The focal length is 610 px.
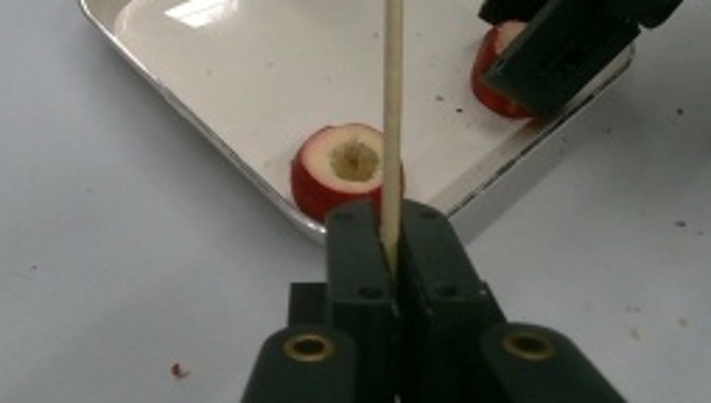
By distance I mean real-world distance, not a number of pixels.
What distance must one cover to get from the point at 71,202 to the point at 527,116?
0.475ft

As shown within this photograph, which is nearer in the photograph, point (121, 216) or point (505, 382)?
point (505, 382)

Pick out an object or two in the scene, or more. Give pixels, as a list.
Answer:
- thin wooden skewer [393,48]

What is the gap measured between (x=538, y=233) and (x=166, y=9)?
149 mm

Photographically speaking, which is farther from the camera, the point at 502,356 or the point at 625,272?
the point at 625,272

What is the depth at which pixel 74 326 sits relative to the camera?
0.146 metres

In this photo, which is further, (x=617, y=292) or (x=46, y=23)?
(x=46, y=23)

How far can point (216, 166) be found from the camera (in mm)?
182

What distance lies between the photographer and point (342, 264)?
0.085 m

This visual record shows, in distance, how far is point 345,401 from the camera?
0.201 ft

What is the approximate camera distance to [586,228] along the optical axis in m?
0.188

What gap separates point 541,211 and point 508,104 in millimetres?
37

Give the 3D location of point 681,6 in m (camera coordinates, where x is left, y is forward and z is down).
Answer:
(-0.137, 0.266, -0.082)

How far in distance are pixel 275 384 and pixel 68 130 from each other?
149 millimetres

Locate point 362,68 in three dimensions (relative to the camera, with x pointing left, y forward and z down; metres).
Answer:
(-0.002, 0.212, -0.046)

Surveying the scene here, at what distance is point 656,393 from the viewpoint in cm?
15.9

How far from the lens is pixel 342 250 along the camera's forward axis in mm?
89

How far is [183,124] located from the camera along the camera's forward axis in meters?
0.189
